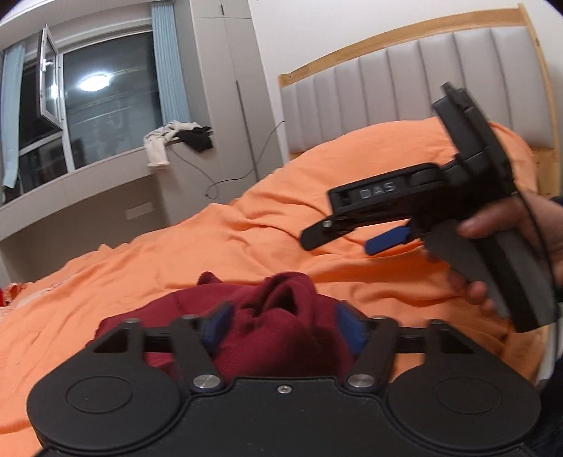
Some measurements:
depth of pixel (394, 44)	0.84 m
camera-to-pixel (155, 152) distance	1.52 m
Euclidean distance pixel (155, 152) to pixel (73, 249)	1.16 m
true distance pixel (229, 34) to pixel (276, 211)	2.08 m
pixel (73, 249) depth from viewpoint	1.69 m
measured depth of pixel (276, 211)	0.53 m
